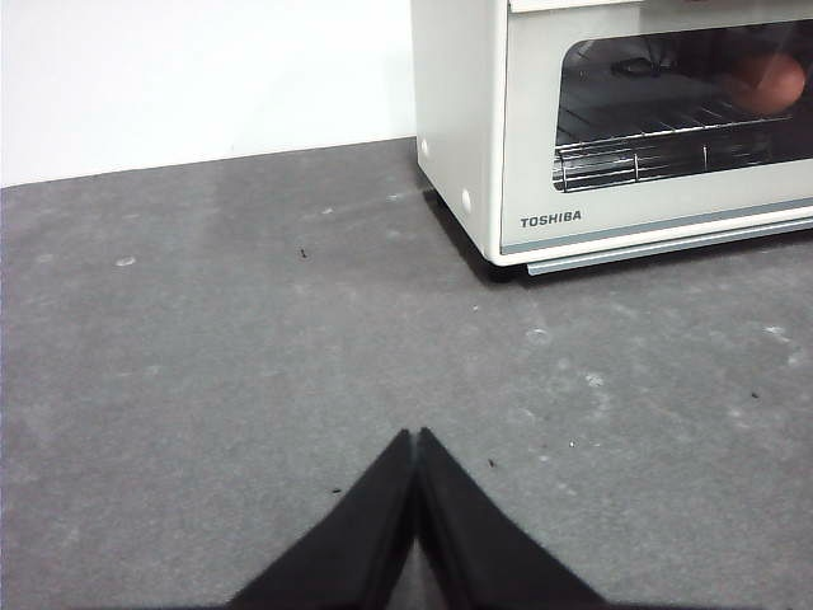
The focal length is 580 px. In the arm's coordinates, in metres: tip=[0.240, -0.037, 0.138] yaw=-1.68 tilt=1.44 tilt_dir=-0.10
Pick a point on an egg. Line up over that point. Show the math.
Egg: pixel (770, 83)
Where the gripper would land: below the image
Error right in the image ≈ 0.221 m
Error up in the image ≈ 0.285 m
Image right, in the arm's axes = (cos(yaw), sin(yaw)) = (cos(-1.68), sin(-1.68)) = (-0.109, -0.994)
Image up, in the arm's axes = (-sin(yaw), cos(yaw)) = (0.994, -0.109)
Move = error right × image right + error up × image up = 0.221 × (-0.109, -0.994) + 0.285 × (0.994, -0.109) = (0.259, -0.251) m
Goal = tip + move = (0.240, -0.037) + (0.259, -0.251) = (0.499, -0.288) m
Distance to move = √(0.259² + (-0.251)²) = 0.361 m
Lined up before moving (within 0.02 m)? 0.361 ≥ 0.02, so no
